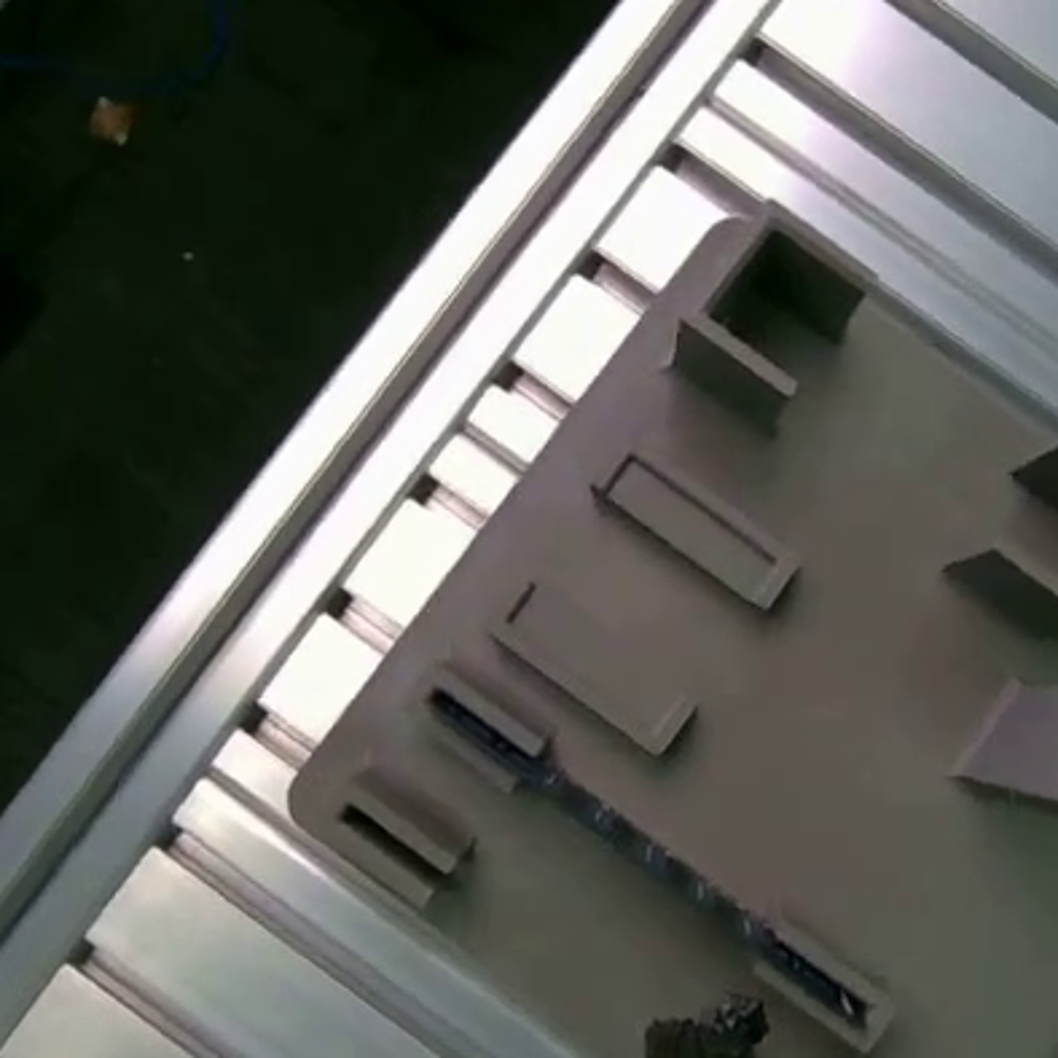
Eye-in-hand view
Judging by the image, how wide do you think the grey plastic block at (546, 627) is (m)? about 0.018 meters
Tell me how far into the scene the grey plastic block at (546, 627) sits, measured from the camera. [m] about 0.281 meters
